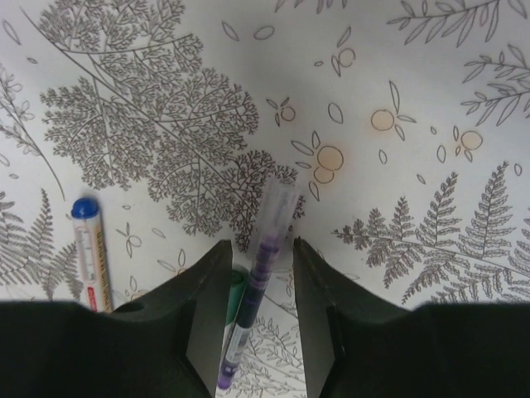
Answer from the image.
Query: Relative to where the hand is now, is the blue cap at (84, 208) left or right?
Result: left
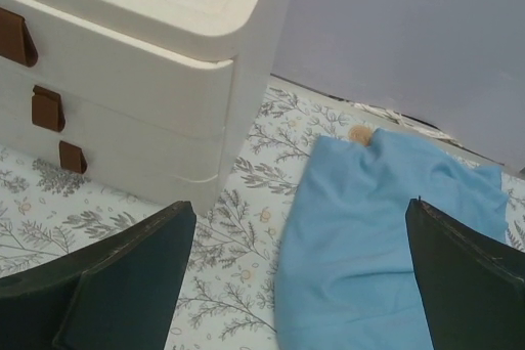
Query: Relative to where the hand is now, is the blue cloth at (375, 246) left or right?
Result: right
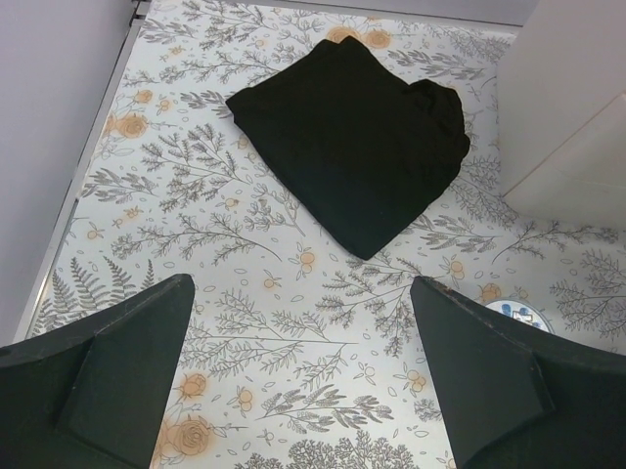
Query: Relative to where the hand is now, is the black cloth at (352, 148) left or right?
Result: right
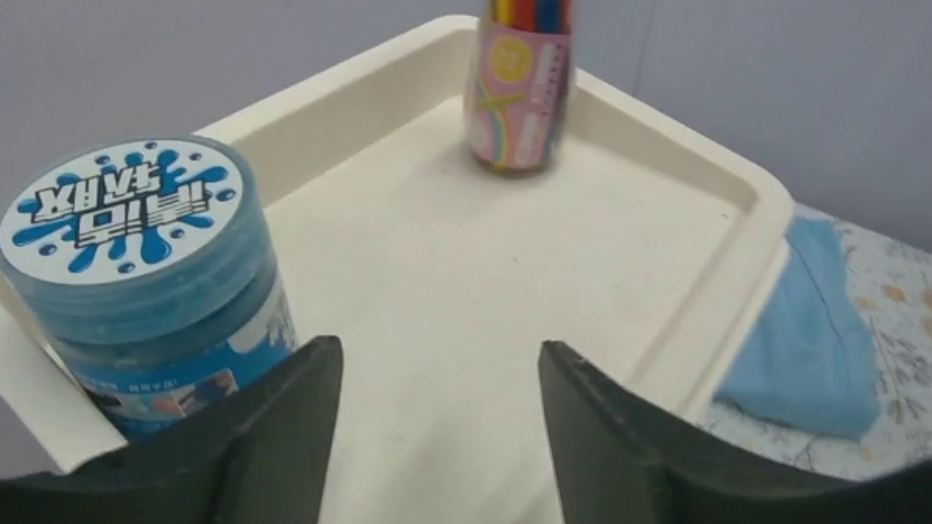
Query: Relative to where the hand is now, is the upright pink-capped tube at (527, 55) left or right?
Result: right
